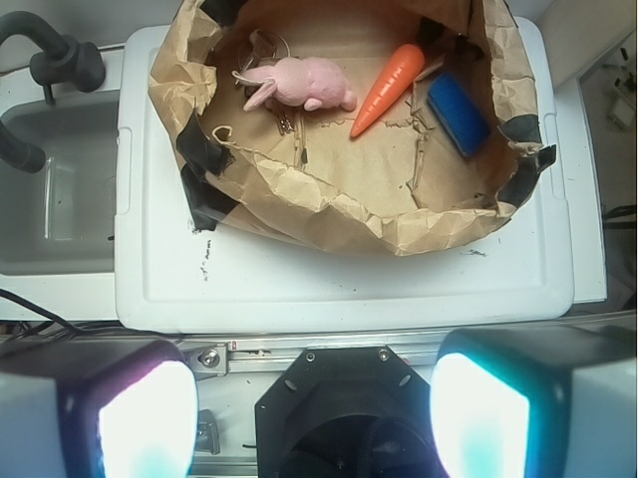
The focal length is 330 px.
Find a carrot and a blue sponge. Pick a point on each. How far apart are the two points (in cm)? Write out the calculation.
Carrot: at (406, 64), depth ≈ 27.8 cm
Blue sponge: at (462, 119), depth ≈ 27.8 cm
Gap in the image plane ≈ 6.9 cm
Depth gap = 27.8 - 27.8 = 0.0 cm
Straight-line distance = √(gap in the image plane² + depth gap²) = √(6.9² + 0.0²) = 6.9 cm
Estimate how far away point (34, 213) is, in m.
0.317
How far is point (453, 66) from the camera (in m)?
0.286
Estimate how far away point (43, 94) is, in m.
0.328
